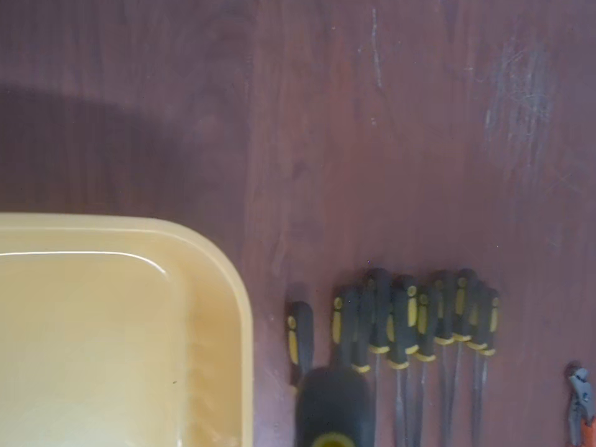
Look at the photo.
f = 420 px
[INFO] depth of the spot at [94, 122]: 22.9 cm
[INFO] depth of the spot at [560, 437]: 48.7 cm
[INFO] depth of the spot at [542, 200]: 43.8 cm
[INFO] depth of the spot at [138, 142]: 23.8 cm
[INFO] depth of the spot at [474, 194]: 37.9 cm
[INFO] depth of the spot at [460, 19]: 36.3 cm
